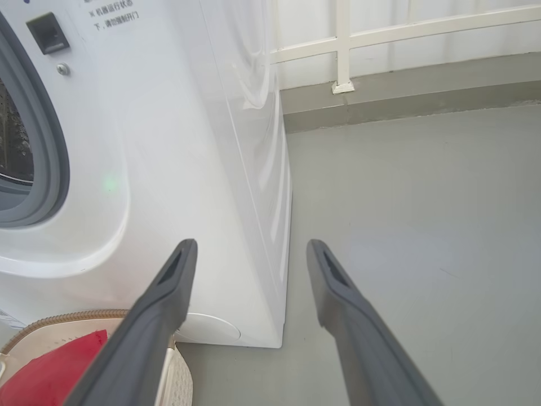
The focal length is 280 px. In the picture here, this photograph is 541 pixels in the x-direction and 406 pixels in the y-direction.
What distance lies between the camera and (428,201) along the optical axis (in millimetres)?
608

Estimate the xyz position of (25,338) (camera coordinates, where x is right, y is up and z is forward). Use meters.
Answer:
(-0.349, -0.194, 0.351)

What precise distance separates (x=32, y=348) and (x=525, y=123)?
1188mm

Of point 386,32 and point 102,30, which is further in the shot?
point 386,32

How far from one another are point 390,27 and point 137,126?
871mm

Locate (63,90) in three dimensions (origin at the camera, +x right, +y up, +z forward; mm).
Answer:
(-145, 79, 177)

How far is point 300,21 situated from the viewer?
30.30 inches

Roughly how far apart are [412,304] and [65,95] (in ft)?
1.638

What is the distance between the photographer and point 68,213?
26.8 cm

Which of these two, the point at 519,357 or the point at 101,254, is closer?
the point at 101,254

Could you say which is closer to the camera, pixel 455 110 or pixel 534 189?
pixel 534 189

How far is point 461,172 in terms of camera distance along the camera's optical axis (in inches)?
26.13

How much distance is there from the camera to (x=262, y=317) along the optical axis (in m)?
0.321

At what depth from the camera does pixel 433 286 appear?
456 millimetres

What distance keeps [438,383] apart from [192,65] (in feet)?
1.440

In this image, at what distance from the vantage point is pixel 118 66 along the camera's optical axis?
0.149m

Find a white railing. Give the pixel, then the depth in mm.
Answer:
(342,45), 801 mm

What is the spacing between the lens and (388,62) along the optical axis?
92.5 centimetres
